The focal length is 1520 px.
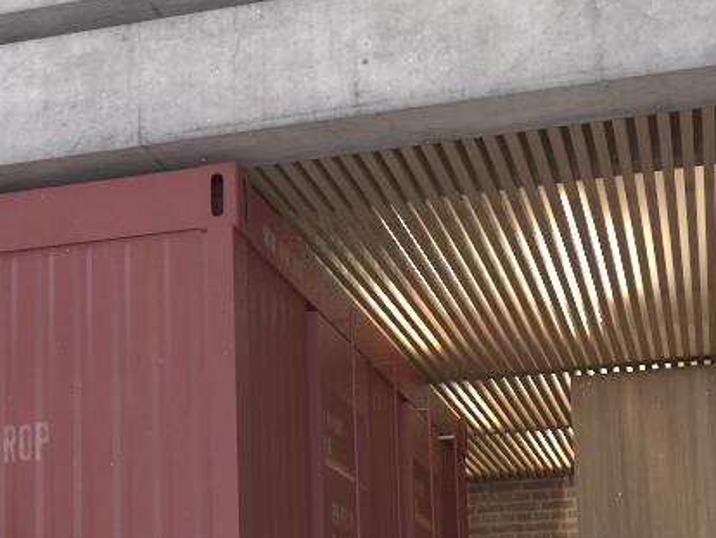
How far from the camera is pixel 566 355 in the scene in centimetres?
837

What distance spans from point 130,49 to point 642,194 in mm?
2425

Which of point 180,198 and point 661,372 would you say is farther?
point 661,372

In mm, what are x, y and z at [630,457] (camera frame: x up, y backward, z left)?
(-1043, -8413, -1501)

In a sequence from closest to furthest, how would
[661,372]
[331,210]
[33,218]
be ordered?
[33,218] < [331,210] < [661,372]

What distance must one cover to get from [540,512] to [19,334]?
782cm

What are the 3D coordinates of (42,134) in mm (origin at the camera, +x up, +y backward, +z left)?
(461, -5314, 1093)

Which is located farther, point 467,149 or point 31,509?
point 467,149

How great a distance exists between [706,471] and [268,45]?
4.22 meters

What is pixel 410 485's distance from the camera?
7.78 meters

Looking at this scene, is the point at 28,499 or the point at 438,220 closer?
the point at 28,499

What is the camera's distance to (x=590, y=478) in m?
8.43

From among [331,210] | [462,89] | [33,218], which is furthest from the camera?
[331,210]

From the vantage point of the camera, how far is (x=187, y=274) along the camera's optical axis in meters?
5.17

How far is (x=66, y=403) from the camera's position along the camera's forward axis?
5.14 m

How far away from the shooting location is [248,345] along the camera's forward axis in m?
5.19

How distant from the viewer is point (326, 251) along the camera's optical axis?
6.47 m

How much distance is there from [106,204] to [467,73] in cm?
131

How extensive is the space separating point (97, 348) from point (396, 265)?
6.03 ft

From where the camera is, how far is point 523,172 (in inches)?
222

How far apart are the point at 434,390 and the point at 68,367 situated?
4.34m

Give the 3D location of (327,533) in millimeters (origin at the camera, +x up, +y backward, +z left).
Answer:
(-1044, -5935, 117)

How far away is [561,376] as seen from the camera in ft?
29.1
